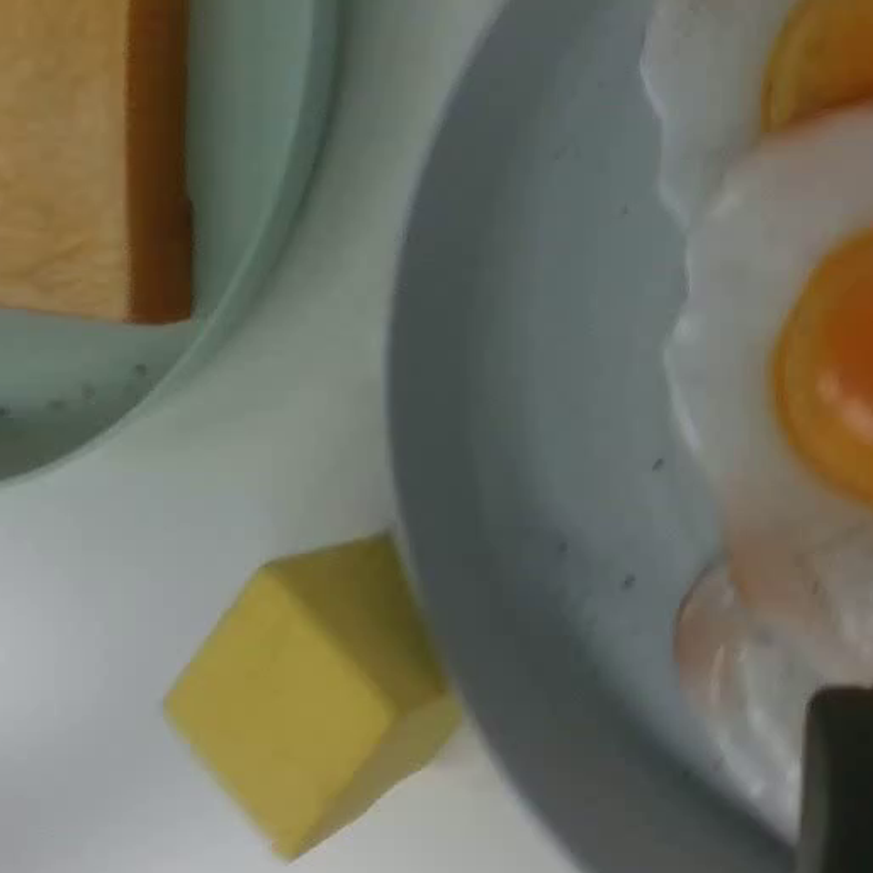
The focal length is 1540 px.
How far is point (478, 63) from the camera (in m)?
0.25
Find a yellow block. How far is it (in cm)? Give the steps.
Pixel: (315, 712)
Opposite edges: (211, 770), (413, 610)
Size in the image = √((413 − 211)² + (770 − 610)²) = 258 px
Real size ≈ 4.3 cm
Distance = focal length × real size / size in the image = 1540 × 4.3 / 258 = 25.7 cm
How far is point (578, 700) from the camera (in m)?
0.26
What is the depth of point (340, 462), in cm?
28.4
